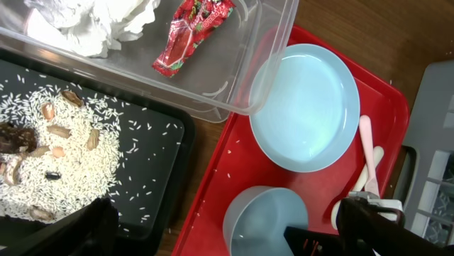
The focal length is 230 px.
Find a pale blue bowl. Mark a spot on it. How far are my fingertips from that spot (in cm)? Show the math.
Where the fingertips would meet: at (225, 210), depth: about 9.5 cm
Pale blue bowl: at (305, 123), depth: about 35.1 cm
Forward = object depth - fingertip depth = 35.1 - 9.5 = 25.6 cm
Right of the fingertips: about 11.9 cm
Down from the fingertips: about -4.2 cm
Total distance = sqrt(forward^2 + right^2 + down^2) = sqrt(25.6^2 + 11.9^2 + (-4.2)^2) = 28.5 cm
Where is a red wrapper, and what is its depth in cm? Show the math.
Pixel: (201, 14)
Edge pixels: (173, 17), (201, 42)
Apparent size = sqrt((201 - 173)^2 + (42 - 17)^2) = 38 px
Actual size: about 4.4 cm
Depth = focal length * actual size / apparent size = 230 * 4.4 / 38 = 26.6 cm
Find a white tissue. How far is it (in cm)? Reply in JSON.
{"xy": [112, 21], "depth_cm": 25.2}
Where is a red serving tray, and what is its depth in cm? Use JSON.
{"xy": [242, 169], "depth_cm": 32.8}
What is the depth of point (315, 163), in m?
0.350
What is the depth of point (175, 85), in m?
0.298
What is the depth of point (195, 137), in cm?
30.3
